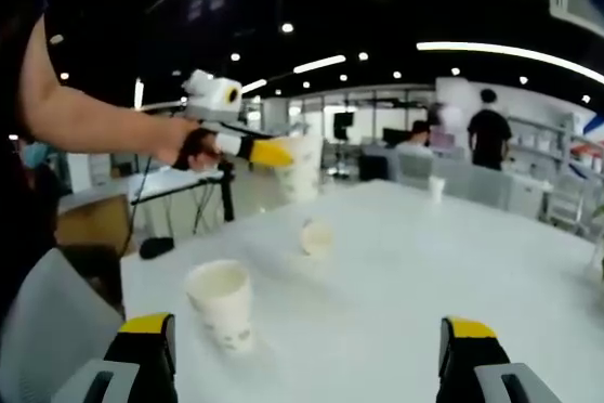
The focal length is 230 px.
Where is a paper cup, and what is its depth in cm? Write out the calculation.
Pixel: (298, 179)
Edges: (298, 136), (300, 201)
Size in pixels = sqrt((300 - 298)**2 + (201 - 136)**2) = 65 px
Real size ~ 8.0 cm
Depth = focal length * real size / size in pixels = 230 * 8.0 / 65 = 28.3 cm
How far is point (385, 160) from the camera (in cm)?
402.9
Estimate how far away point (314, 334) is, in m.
0.28
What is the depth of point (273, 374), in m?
0.22
